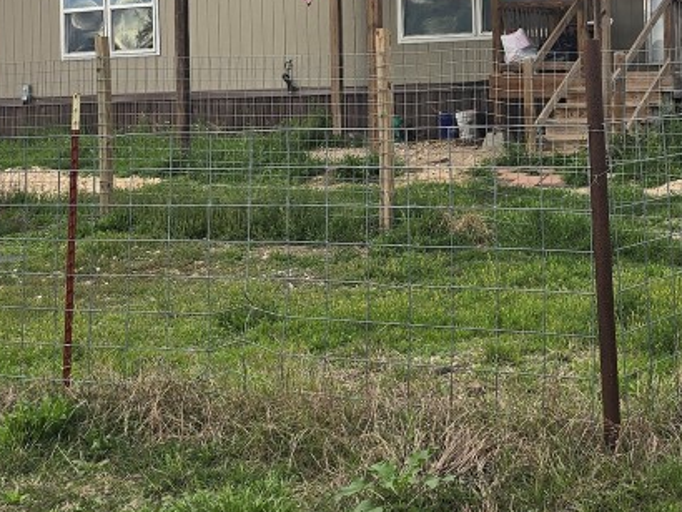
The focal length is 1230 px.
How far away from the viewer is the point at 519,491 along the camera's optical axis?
158 inches

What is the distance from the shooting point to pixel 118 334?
6.30m

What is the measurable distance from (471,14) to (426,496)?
13.4 m

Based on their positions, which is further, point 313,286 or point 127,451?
point 313,286

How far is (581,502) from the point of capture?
3.90 metres

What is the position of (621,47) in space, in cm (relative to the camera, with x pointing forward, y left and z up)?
(1512, -351, 262)

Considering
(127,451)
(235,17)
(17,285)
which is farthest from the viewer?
(235,17)

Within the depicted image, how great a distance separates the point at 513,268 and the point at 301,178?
3446 millimetres

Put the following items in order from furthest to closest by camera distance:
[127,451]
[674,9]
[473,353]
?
[674,9], [473,353], [127,451]

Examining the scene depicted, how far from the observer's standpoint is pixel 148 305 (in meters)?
7.02

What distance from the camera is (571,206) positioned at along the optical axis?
7373 millimetres

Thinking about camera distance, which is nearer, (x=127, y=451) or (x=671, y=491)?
(x=671, y=491)

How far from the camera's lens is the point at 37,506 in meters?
4.42

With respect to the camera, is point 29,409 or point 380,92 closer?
point 29,409

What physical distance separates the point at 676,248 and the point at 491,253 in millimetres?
1151

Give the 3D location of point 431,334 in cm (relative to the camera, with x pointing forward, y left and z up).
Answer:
(609, -44, -38)

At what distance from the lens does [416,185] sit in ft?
28.1

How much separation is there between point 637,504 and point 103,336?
314 centimetres

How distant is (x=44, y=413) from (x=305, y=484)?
121 cm

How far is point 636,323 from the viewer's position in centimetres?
578

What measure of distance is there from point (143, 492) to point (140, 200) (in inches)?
182

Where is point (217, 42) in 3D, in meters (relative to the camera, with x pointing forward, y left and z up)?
(19.14, 1.89, 3.28)

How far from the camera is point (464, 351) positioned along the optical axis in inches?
230
